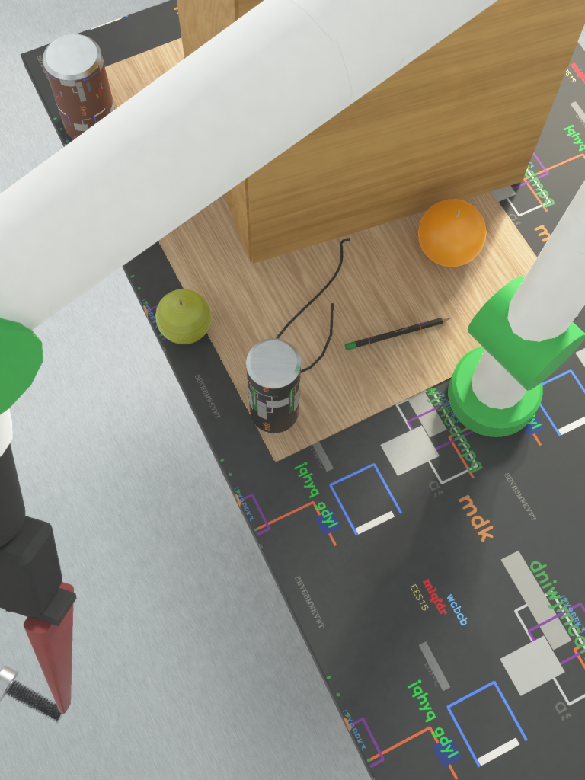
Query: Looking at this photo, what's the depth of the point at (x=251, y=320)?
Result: approximately 107.9 cm
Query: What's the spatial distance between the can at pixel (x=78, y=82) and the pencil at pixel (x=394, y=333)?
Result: approximately 45.3 cm
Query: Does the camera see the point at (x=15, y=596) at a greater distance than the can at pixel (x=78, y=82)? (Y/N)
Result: N
